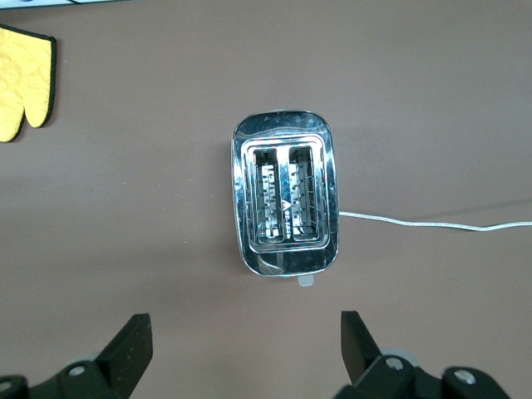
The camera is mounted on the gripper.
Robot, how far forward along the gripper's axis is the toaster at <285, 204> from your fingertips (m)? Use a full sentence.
Only counting the approach direction, the toaster at <285, 204> is forward of the fingertip plane by 0.320 m.

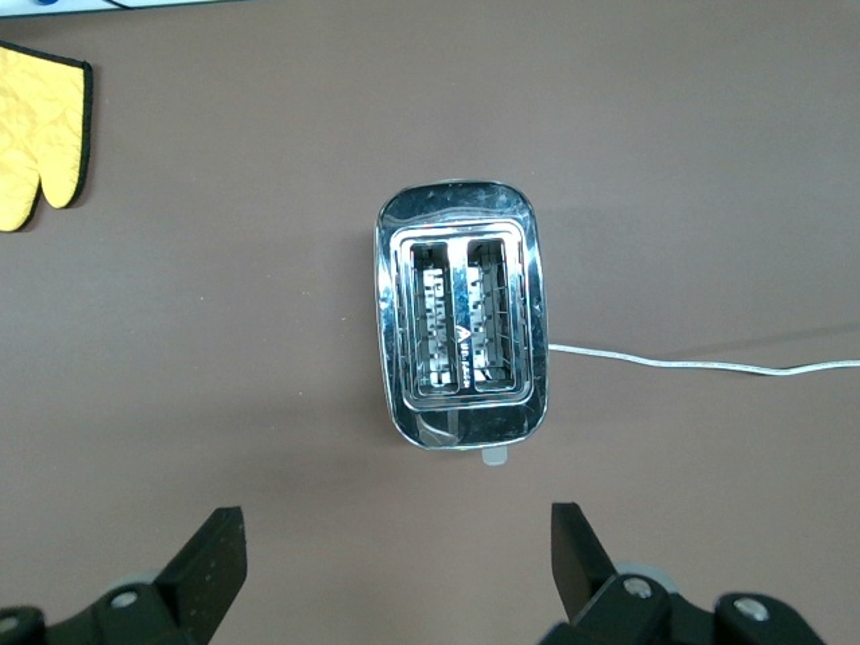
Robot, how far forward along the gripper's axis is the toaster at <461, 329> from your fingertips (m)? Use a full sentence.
Only counting the approach direction, the toaster at <461, 329> is forward of the fingertip plane by 0.322 m.

